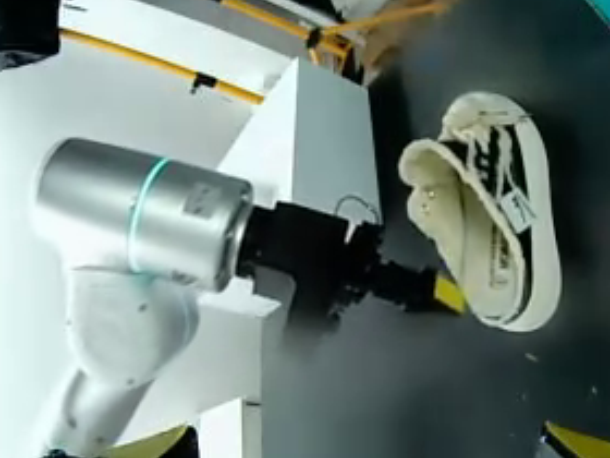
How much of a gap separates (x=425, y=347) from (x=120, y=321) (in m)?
0.320

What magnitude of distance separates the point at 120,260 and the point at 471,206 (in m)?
0.299

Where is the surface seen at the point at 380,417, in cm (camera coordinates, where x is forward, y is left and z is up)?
(52.0, -8.7, -22.8)

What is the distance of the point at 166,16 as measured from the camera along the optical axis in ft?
6.865

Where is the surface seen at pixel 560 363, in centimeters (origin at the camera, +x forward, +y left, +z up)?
(33.0, -21.2, -11.0)

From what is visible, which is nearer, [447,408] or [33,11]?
[447,408]

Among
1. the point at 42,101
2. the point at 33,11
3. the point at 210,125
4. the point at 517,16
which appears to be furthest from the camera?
the point at 210,125

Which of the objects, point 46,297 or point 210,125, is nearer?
point 46,297

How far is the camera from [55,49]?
129.7 cm

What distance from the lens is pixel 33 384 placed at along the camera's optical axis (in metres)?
1.306

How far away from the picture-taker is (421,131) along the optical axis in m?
0.603

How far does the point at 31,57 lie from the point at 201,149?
34.78 inches

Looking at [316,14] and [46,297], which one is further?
[316,14]

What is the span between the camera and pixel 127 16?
1993 mm

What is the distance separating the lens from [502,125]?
15.38 inches

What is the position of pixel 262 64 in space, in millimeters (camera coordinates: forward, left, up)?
(2332, 242, 869)

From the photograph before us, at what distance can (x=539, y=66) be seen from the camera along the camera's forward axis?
0.441 meters

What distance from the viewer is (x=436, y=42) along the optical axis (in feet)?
2.067

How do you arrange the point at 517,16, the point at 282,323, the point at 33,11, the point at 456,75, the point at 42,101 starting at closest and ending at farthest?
1. the point at 517,16
2. the point at 456,75
3. the point at 282,323
4. the point at 33,11
5. the point at 42,101

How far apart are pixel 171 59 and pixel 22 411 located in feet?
5.458

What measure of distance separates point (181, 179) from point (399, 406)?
1.142ft

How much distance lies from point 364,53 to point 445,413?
7.666 ft

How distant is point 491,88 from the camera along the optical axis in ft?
1.645
